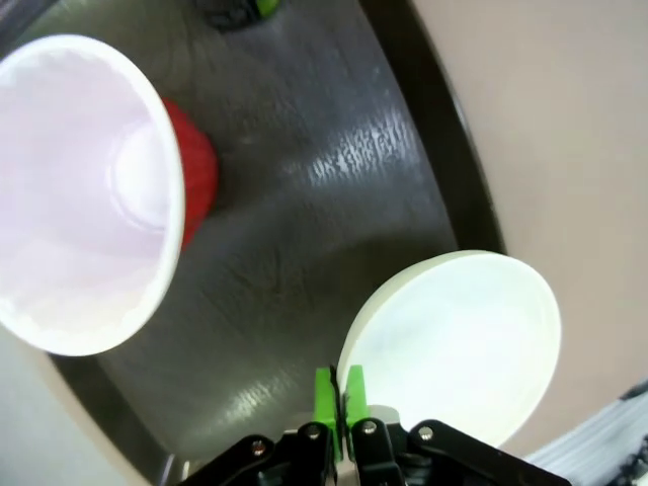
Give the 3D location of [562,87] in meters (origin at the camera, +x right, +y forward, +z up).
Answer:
(0.169, 0.194, 0.112)

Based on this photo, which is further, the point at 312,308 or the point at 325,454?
the point at 312,308

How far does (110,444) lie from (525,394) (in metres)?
0.290

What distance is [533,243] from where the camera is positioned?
0.223 meters

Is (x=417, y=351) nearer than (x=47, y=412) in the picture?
Yes

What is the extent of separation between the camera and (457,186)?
202 mm

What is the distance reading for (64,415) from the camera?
0.223 metres

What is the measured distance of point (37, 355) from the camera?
206 millimetres

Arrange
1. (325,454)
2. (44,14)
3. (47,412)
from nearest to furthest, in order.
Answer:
(325,454) → (44,14) → (47,412)

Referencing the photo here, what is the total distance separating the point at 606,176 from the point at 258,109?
260 mm

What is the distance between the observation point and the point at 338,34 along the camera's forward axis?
170mm

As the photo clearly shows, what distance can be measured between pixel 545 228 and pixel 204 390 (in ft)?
0.840

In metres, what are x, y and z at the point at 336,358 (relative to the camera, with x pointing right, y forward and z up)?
(0.013, 0.225, -0.068)

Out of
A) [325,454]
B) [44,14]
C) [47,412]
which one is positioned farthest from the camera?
[47,412]

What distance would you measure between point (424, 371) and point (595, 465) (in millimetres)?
935

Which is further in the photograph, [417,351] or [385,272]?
[385,272]

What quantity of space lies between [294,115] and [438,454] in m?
0.163

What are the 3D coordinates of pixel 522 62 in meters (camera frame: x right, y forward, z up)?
(0.131, 0.186, 0.120)

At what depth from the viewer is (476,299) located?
0.151m

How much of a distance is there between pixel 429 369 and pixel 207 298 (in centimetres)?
12.7

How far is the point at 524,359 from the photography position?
155 millimetres

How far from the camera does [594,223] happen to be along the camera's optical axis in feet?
0.747

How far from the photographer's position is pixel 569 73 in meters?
0.191
